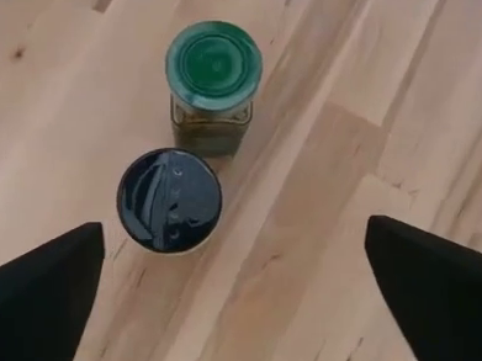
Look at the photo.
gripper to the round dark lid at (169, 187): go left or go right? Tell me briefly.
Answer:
Left.
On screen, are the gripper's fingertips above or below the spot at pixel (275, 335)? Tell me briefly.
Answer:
The gripper's fingertips appear above the spot at pixel (275, 335) in the camera image.
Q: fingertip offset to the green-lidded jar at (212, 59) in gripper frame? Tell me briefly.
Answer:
0.3 centimeters to the left, 4.0 centimeters up and 9.2 centimeters forward to get there.
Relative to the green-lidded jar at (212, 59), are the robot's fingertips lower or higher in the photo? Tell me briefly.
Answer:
In the photo, the robot's fingertips appear lower than the green-lidded jar at (212, 59).
